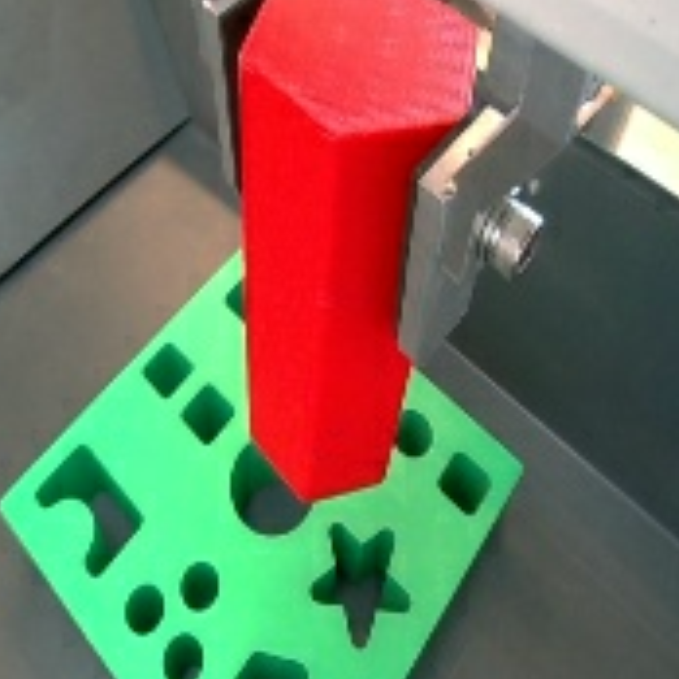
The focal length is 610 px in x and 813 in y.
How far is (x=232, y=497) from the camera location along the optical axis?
1.192 ft

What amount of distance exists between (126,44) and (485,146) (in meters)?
0.49

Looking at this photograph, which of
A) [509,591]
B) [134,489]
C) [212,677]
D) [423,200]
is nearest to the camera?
[423,200]

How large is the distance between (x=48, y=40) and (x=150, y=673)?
14.32 inches

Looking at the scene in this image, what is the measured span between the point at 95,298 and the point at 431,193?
1.409 ft

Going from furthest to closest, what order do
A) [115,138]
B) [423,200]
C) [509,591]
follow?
[115,138], [509,591], [423,200]

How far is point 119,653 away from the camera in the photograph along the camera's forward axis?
12.18 inches

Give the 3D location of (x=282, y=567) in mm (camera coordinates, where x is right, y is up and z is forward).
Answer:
(-32, -97, 339)

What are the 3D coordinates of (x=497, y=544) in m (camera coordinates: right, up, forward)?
(0.102, -0.100, 0.400)

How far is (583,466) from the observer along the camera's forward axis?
1.406 ft

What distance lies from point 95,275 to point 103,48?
0.14 meters

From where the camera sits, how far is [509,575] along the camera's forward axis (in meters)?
0.39

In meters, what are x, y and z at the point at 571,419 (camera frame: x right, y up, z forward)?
(0.156, -0.041, 0.420)

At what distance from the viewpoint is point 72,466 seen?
361mm

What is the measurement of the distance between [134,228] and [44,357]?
0.12 meters

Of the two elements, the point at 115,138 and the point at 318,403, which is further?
the point at 115,138

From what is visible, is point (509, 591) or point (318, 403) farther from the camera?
point (509, 591)

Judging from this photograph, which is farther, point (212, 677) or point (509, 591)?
point (509, 591)

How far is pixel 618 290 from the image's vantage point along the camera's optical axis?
0.35 m

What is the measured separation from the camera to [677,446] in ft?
1.23

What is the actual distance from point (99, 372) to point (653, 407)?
376 mm

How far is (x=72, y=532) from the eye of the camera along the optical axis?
0.34m

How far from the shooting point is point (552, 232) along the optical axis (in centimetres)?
35.7
